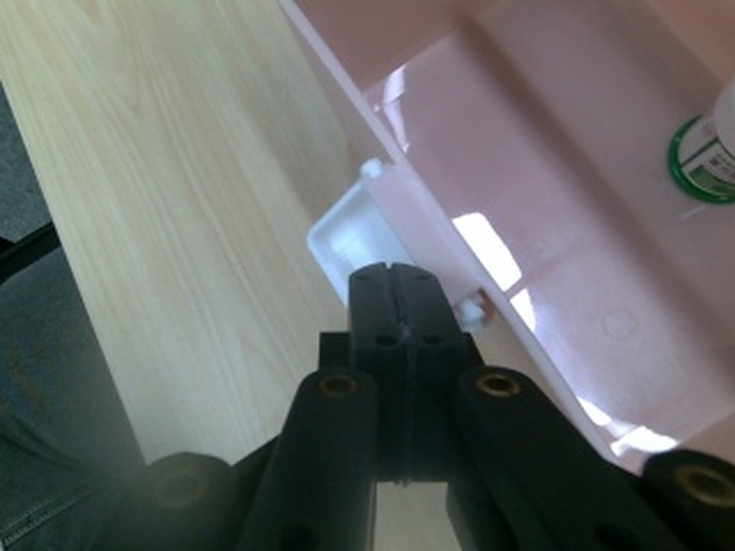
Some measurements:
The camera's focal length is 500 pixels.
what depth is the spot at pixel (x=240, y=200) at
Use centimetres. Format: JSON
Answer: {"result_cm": 25.2}
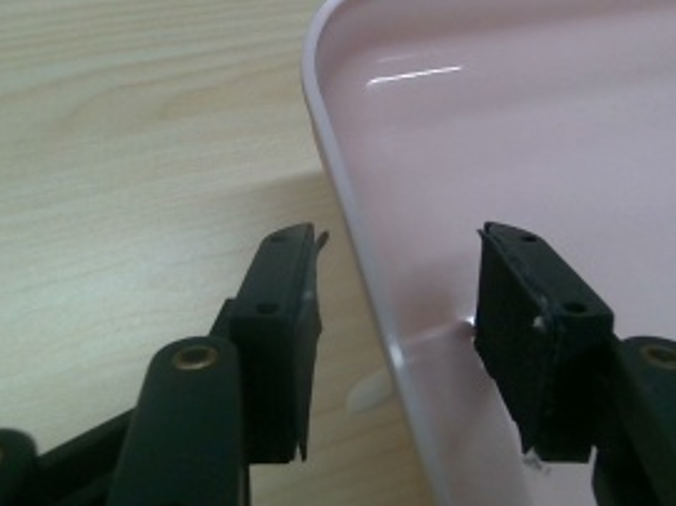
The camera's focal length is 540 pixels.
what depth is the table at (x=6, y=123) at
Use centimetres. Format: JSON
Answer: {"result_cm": 18.7}
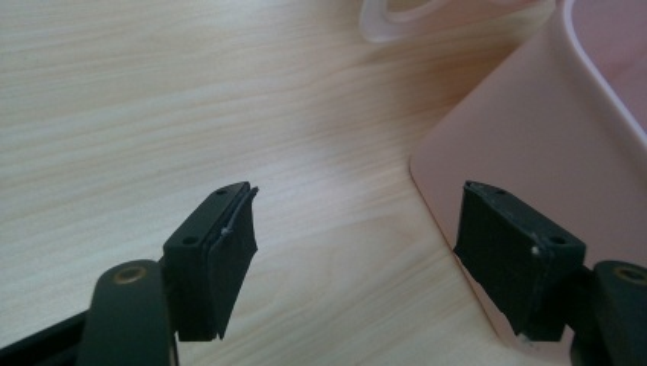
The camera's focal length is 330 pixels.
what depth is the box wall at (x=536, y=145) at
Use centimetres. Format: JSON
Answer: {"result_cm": 13.0}
